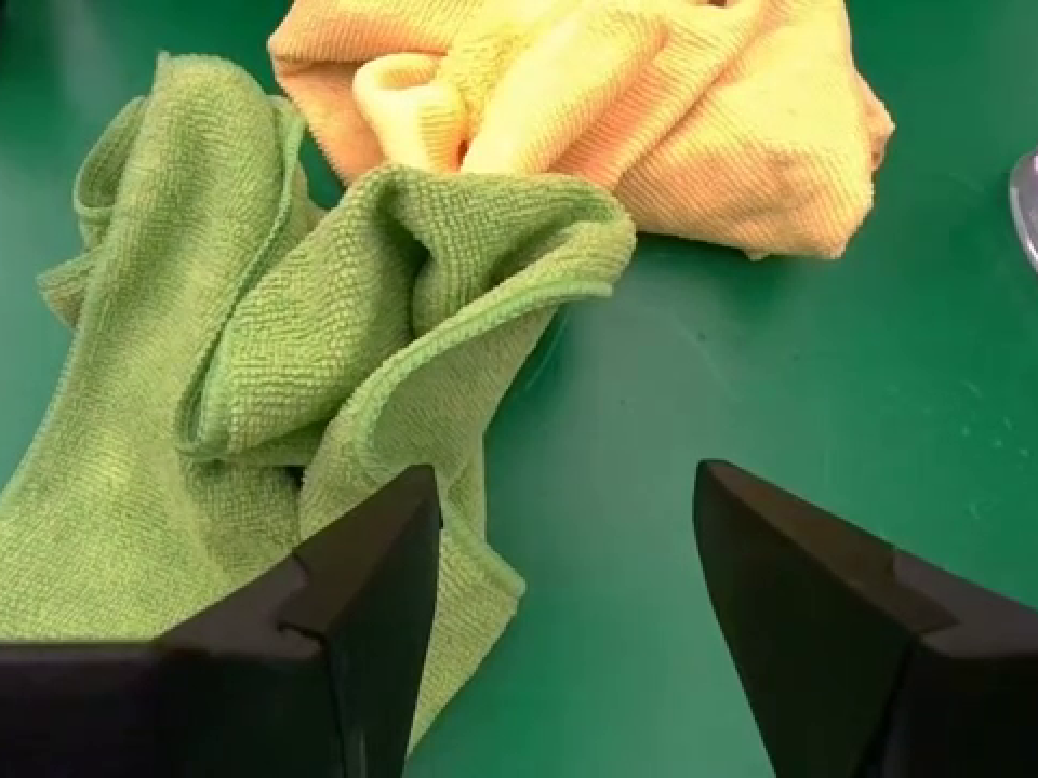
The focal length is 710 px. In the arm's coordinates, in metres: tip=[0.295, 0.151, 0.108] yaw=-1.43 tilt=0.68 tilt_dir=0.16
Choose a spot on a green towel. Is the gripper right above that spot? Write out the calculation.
Green towel: at (299, 338)
Spot straight below the gripper: (537, 560)
Error right in the image ≈ -0.055 m
Error up in the image ≈ 0.044 m
Image right, in the arm's axes = (cos(yaw), sin(yaw)) = (cos(-1.43), sin(-1.43)) = (0.140, -0.990)
Image up, in the arm's axes = (-sin(yaw), cos(yaw)) = (0.990, 0.140)
Move = error right · image right + error up · image up = -0.055 · (0.140, -0.990) + 0.044 · (0.990, 0.140) = (0.036, 0.061) m
Goal = tip + move = (0.295, 0.151) + (0.036, 0.061) = (0.331, 0.212) m
Distance to move = √(0.036² + 0.061²) = 0.071 m
Lined up (within 0.02 m)? 0.071 ≥ 0.02, so no
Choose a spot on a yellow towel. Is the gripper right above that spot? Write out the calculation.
Yellow towel: at (688, 100)
Spot straight below the gripper: (537, 560)
Error right in the image ≈ 0.044 m
Error up in the image ≈ 0.125 m
Image right, in the arm's axes = (cos(yaw), sin(yaw)) = (cos(-1.43), sin(-1.43)) = (0.140, -0.990)
Image up, in the arm's axes = (-sin(yaw), cos(yaw)) = (0.990, 0.140)
Move = error right · image right + error up · image up = 0.044 · (0.140, -0.990) + 0.125 · (0.990, 0.140) = (0.130, -0.026) m
Goal = tip + move = (0.295, 0.151) + (0.130, -0.026) = (0.425, 0.125) m
Distance to move = √(0.130² + (-0.026)²) = 0.133 m
Lined up (within 0.02 m)? 0.133 ≥ 0.02, so no
